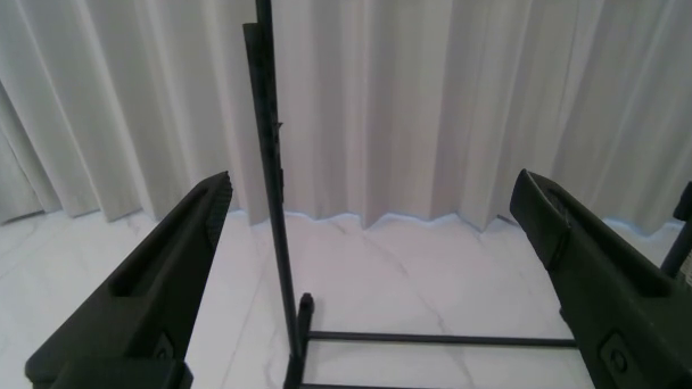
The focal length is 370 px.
I need to know: is the surface at <314, 294> over 600mm from the camera? (Y/N) Y
i need the depth for the surface at <11, 96>
I need it in millimeters. Answer in a sentence. In this image, the depth of the surface at <11, 96> is roughly 1179mm.
hey which is further back, the surface at <196, 29> or the surface at <52, 183>
Answer in a sentence. Of the pair the surface at <196, 29> and the surface at <52, 183>, the one farther out is the surface at <52, 183>.
